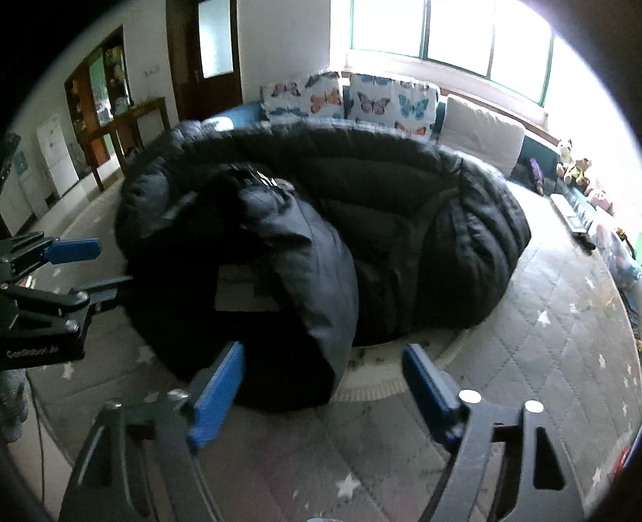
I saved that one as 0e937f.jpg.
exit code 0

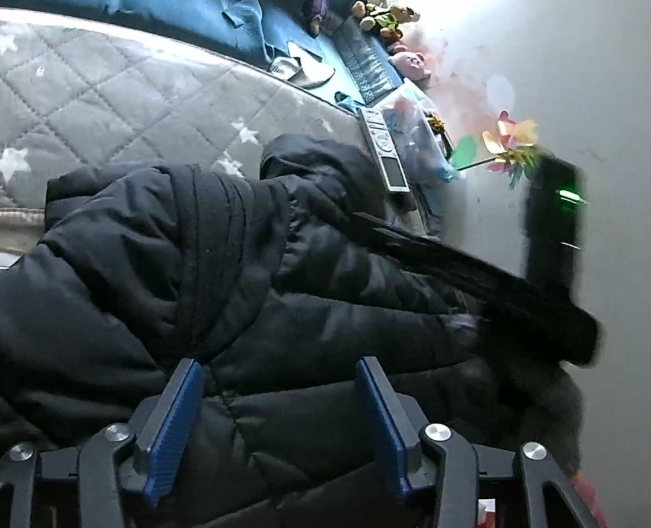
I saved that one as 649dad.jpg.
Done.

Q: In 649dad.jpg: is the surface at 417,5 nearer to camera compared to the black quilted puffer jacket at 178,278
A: No.
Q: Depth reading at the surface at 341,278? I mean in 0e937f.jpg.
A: Around 13.6 cm.
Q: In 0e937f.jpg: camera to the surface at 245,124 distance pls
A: Around 141.8 cm.
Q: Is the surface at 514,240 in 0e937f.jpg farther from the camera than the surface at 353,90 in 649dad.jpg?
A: No.
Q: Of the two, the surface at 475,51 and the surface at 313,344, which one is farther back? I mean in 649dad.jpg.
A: The surface at 475,51.
